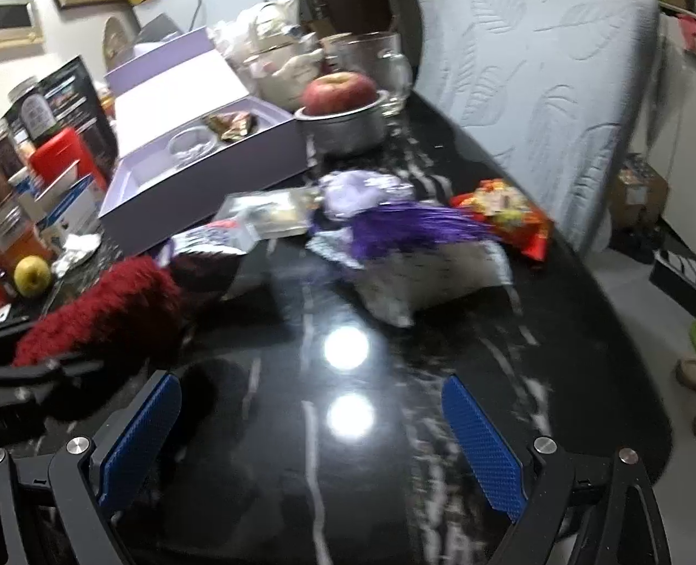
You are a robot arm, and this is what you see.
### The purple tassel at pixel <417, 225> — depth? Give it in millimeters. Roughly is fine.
145

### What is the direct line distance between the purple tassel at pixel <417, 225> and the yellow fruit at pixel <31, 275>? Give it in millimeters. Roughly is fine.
432

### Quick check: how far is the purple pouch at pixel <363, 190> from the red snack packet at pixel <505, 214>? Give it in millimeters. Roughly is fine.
97

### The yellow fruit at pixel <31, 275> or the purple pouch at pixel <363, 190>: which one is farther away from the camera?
yellow fruit

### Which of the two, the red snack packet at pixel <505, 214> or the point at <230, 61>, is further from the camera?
point at <230, 61>

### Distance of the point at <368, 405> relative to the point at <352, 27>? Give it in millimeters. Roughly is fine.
4055

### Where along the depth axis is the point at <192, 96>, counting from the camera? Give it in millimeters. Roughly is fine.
451

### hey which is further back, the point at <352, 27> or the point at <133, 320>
point at <352, 27>

